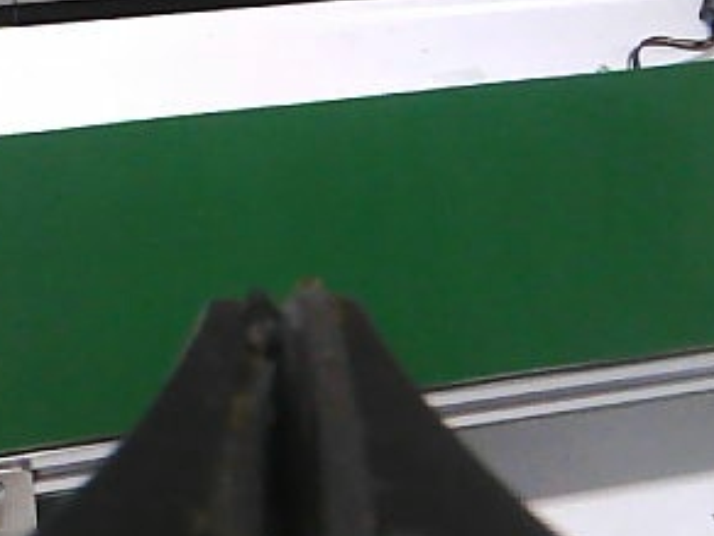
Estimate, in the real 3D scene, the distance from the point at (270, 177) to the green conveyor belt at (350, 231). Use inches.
It's about 1.6 inches.
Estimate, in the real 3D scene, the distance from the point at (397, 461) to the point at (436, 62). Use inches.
It's about 22.1 inches.
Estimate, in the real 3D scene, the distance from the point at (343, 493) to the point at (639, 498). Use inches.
It's about 15.6 inches.
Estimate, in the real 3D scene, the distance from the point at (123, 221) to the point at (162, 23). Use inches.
It's about 9.3 inches.
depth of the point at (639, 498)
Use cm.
Depth: 46.1 centimetres.
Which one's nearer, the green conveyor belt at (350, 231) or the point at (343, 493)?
I'd say the point at (343, 493).
